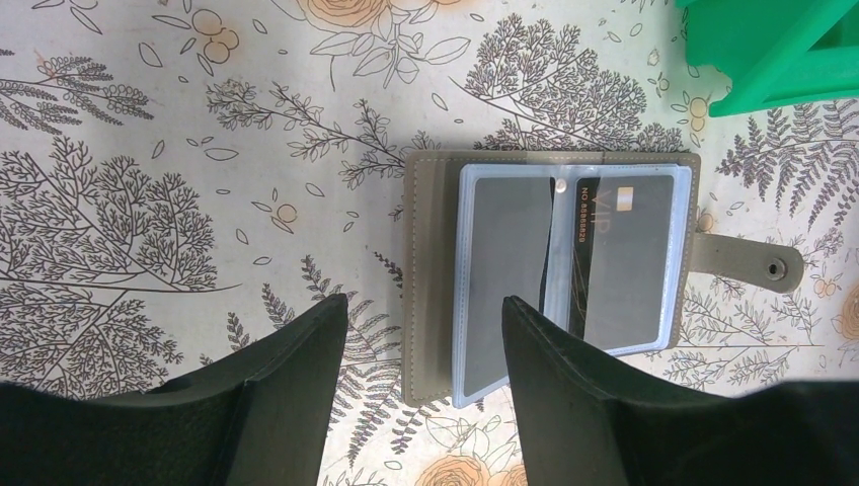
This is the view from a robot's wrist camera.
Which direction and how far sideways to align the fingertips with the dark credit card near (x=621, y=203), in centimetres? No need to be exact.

Maybe 9 cm to the right.

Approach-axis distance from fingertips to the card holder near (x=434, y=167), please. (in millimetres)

42 mm from the fingertips.

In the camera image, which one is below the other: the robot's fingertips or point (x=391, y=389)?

Point (x=391, y=389) appears below the robot's fingertips in the camera image.

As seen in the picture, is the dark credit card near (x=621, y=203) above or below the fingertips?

The dark credit card near (x=621, y=203) appears above the fingertips in the picture.

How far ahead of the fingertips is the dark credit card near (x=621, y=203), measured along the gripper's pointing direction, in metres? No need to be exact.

0.06 m more.

